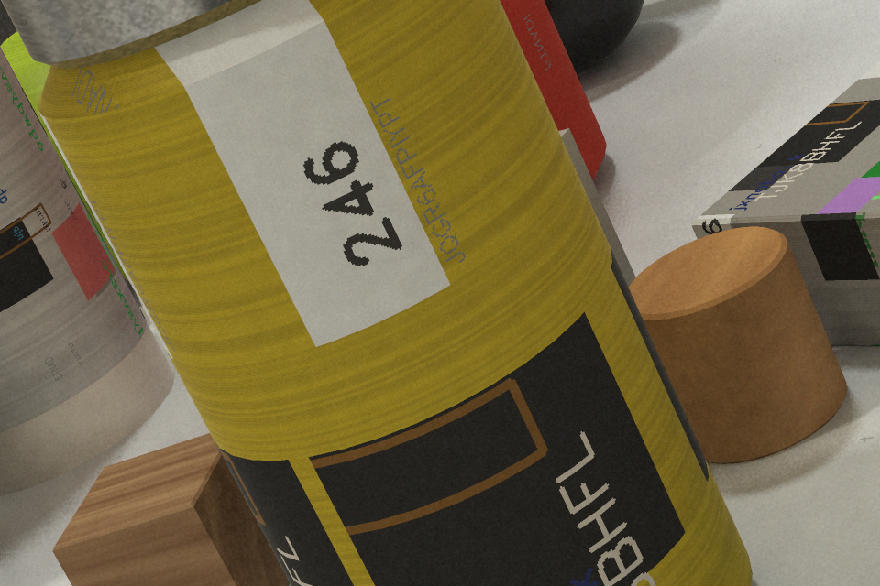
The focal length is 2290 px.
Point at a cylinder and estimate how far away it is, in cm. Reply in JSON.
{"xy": [741, 343], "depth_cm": 37.4}
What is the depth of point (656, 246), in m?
0.49
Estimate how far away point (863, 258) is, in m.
0.39
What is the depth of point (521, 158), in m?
0.30
